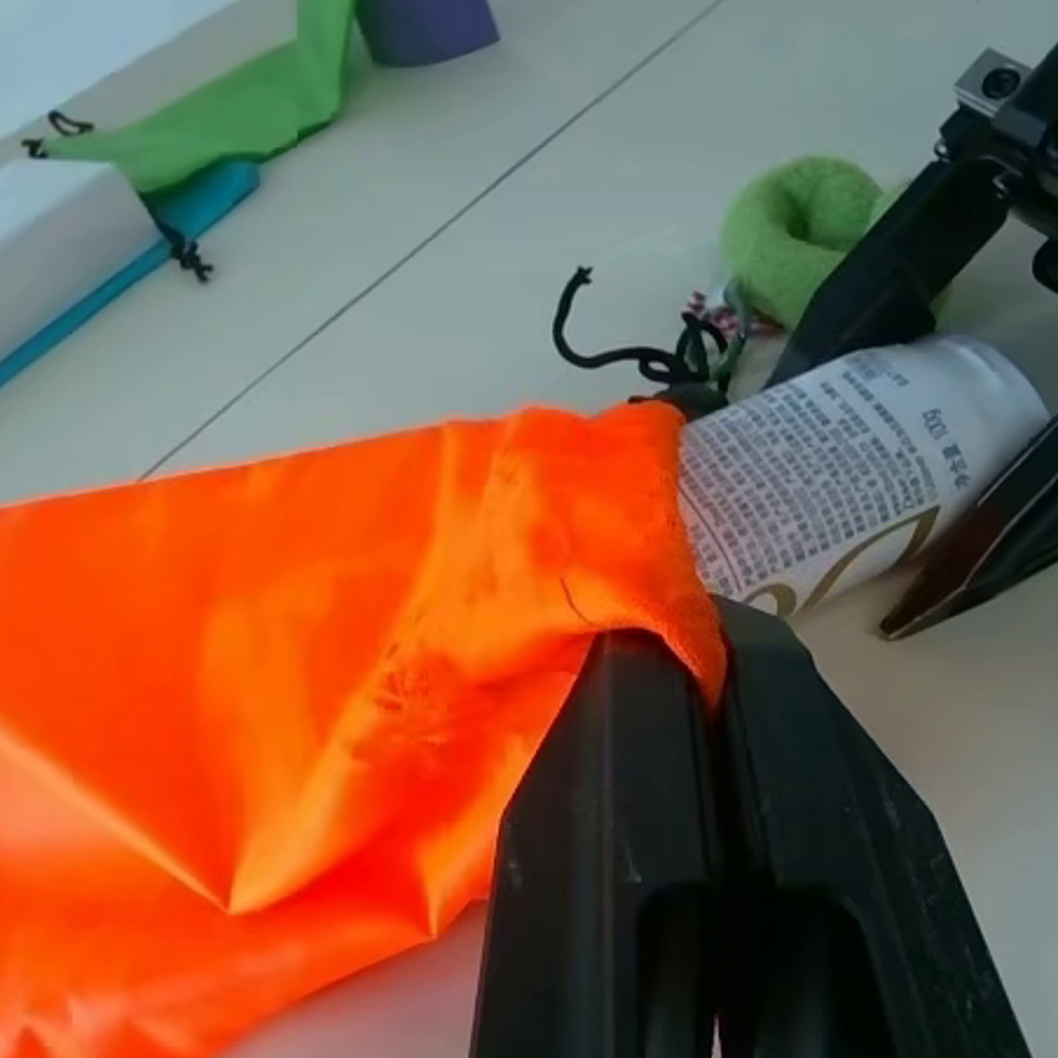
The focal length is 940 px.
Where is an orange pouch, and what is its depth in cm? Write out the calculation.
Pixel: (249, 701)
Endpoints: (208, 470), (308, 997)
Size in pixels = √((308 - 208)² + (997 - 470)²) = 536 px
Physical size ≈ 9.3 cm
Depth = focal length · physical size / size in pixels = 940 · 9.3 / 536 = 16.3 cm
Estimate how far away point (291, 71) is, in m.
0.484
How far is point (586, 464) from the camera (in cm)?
10.4
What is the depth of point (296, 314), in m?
0.315
